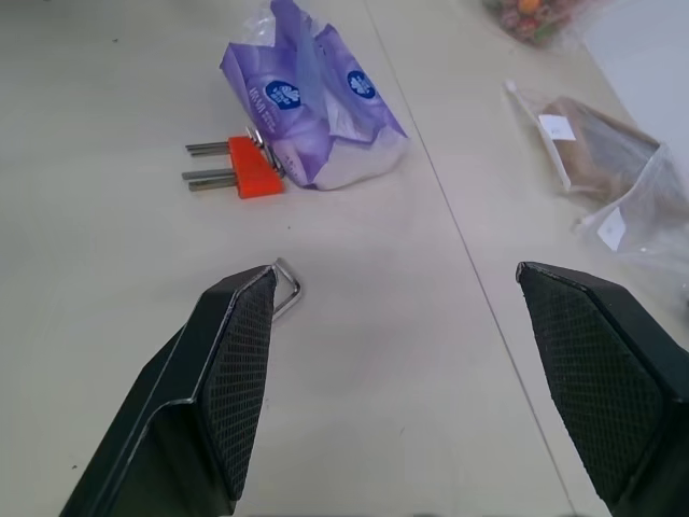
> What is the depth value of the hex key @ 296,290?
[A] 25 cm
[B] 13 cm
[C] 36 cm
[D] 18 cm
A
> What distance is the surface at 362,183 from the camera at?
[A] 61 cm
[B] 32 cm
B
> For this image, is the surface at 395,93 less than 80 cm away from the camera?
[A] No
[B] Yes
B
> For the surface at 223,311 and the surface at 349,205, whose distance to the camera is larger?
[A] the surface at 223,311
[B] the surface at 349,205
B
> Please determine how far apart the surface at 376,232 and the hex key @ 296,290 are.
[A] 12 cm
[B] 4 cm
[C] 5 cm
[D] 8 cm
D
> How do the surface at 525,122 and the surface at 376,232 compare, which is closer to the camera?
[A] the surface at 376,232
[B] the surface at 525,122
A
